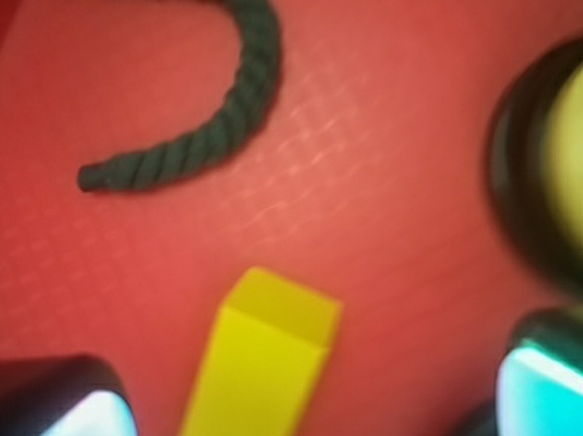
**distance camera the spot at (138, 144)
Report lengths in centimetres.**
16.3 cm

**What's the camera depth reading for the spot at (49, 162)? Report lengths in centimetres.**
16.6 cm

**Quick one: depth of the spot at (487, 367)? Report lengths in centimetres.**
14.8 cm

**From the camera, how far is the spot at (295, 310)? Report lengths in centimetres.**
14.0 cm

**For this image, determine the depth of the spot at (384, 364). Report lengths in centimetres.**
15.1 cm

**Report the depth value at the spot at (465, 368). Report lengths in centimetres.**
14.8 cm

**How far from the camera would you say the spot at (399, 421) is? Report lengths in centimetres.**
15.0 cm

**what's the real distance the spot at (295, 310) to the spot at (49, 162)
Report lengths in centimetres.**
9.6 cm

